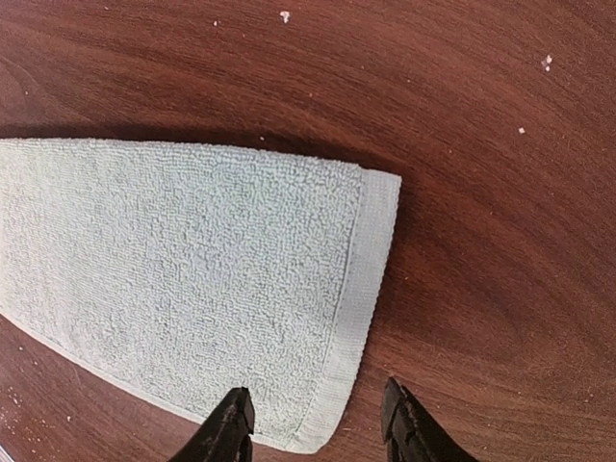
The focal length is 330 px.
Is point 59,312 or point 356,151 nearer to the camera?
point 356,151

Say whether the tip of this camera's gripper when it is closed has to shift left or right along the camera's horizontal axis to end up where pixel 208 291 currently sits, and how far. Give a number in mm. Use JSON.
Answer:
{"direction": "left", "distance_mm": 45}

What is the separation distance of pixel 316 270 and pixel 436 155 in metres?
0.062

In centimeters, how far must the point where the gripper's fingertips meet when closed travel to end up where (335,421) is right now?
5.1

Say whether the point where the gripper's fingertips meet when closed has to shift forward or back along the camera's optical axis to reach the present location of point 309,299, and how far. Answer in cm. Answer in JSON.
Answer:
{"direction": "forward", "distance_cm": 3.0}

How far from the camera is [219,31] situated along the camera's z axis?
0.396 ft

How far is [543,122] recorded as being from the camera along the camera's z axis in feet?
0.338

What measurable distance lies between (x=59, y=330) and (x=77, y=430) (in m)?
0.099

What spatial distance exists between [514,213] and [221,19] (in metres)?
0.147

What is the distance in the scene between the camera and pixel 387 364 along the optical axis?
12.5 cm

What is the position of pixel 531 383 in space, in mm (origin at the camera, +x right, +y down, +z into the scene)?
(101, 71, 115)

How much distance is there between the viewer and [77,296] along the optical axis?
0.473 feet

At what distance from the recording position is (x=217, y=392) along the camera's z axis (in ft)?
0.448

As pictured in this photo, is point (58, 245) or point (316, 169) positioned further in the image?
point (58, 245)

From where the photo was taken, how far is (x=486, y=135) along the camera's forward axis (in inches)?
4.26

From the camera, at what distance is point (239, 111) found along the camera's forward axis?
124mm

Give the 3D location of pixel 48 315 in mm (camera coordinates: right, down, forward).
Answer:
(-166, 54, 153)

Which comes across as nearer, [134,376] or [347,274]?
[347,274]

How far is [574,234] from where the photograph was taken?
10.5cm

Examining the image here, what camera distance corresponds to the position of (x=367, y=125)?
0.380 ft

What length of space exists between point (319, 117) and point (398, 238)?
0.054 m

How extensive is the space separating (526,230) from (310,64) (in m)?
0.107

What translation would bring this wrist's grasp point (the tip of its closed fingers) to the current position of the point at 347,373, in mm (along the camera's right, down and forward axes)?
(13, 5, 32)

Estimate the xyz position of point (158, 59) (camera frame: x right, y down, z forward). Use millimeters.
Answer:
(-72, -80, 127)

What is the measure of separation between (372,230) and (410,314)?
0.125ft
